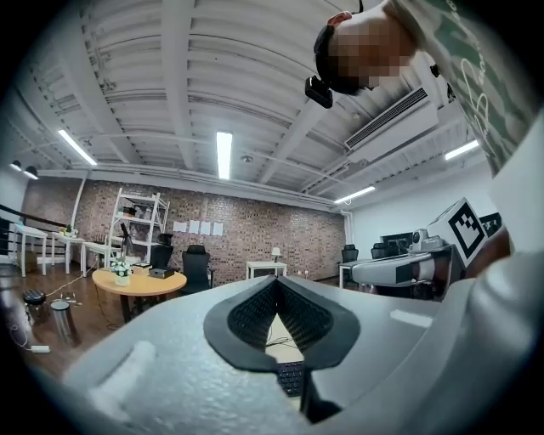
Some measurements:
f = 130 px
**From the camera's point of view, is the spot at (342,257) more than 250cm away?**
Yes

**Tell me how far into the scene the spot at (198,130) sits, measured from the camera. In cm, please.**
Approx. 179.0cm

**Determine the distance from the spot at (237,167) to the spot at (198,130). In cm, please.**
Approx. 128.3cm

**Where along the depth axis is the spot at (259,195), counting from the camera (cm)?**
Approx. 338.1cm

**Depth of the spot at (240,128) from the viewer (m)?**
Approx. 1.847m

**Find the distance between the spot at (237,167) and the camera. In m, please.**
Approx. 2.963m

